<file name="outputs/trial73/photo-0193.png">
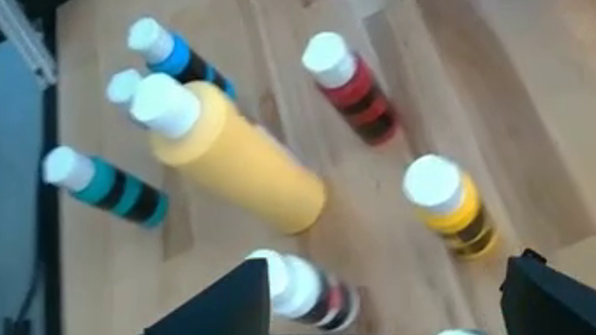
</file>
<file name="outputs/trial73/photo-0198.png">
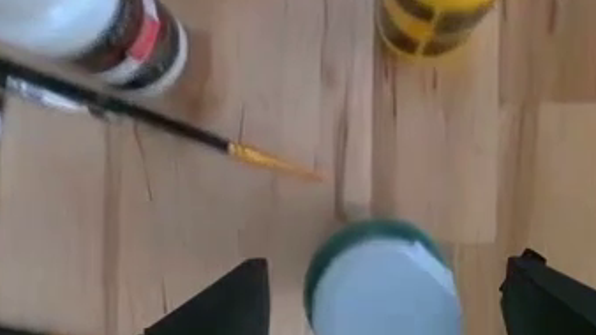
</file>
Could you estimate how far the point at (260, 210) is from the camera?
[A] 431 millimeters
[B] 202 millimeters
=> [B] 202 millimeters
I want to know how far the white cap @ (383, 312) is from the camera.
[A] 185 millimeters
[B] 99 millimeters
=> [B] 99 millimeters
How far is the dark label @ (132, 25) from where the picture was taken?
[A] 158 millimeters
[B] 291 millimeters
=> [A] 158 millimeters
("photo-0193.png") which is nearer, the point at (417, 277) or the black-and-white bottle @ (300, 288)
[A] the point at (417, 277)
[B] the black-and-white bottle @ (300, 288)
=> [B] the black-and-white bottle @ (300, 288)
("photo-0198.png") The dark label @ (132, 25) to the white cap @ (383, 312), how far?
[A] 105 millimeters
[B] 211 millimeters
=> [A] 105 millimeters
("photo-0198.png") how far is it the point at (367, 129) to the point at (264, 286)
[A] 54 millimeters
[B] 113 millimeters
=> [B] 113 millimeters
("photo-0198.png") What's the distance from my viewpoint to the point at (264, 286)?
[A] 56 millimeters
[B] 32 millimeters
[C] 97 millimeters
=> [C] 97 millimeters
